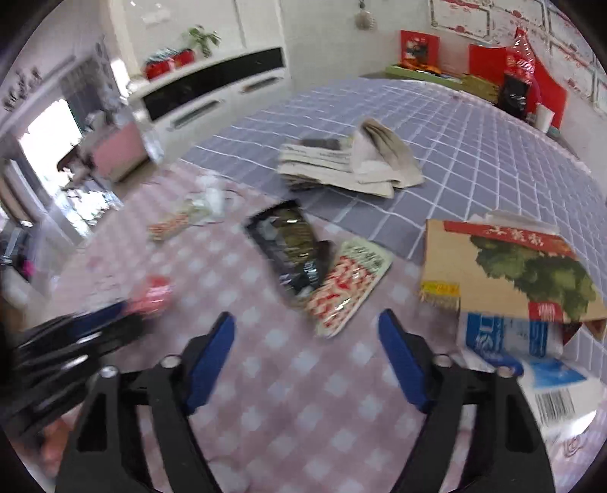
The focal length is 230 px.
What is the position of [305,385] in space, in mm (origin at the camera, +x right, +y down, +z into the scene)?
(0, 77, 121)

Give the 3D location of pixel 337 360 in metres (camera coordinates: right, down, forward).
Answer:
(0.019, 0.064, 0.128)

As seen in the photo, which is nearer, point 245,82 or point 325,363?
point 325,363

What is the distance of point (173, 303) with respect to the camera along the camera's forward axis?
0.536 ft

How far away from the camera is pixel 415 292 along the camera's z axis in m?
0.147

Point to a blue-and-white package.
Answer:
(530,349)

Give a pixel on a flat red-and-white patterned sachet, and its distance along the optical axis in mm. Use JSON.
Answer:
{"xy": [348, 284], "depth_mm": 147}

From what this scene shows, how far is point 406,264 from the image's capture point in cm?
16.1

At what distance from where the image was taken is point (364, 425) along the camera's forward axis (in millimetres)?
102

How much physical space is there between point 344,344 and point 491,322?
10.5 cm

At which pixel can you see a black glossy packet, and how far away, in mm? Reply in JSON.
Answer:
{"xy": [292, 243], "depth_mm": 168}

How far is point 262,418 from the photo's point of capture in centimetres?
11.0

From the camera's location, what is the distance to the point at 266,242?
18.1cm

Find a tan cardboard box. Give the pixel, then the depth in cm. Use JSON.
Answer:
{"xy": [504, 273], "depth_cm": 10.2}

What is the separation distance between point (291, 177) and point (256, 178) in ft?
0.221

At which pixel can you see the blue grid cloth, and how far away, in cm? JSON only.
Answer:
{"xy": [474, 151], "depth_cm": 25.4}

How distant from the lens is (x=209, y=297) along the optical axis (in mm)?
164

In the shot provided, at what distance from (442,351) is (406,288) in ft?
0.167

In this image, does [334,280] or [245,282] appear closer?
[334,280]

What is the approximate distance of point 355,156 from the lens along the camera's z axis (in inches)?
8.64

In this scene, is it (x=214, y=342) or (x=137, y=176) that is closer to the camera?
(x=214, y=342)

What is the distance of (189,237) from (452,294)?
0.220 metres
